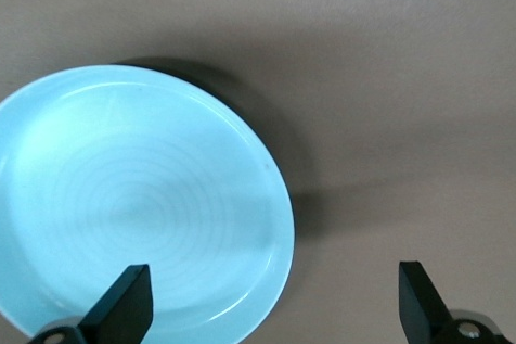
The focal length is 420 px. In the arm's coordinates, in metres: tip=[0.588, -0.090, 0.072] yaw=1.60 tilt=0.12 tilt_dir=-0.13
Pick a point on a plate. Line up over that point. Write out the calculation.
Plate: pixel (103, 169)
Where the gripper would land: (283, 201)
Gap right in the picture ≈ -0.102 m
Gap up in the picture ≈ 0.014 m
Picture right, in the arm's axes = (cos(yaw), sin(yaw)) = (cos(1.60), sin(1.60)) = (-0.029, 1.000)
Picture up, in the arm's axes = (-sin(yaw), cos(yaw)) = (-1.000, -0.029)
Move = gap right × picture right + gap up × picture up = -0.102 × (-0.029, 1.000) + 0.014 × (-1.000, -0.029) = (-0.011, -0.102) m
New position = tip + move = (0.588, -0.090) + (-0.011, -0.102) = (0.577, -0.192) m
Distance to move = √((-0.011)² + (-0.102)²) = 0.103 m
Already lined up (within 0.02 m)? 0.103 ≥ 0.02, so no
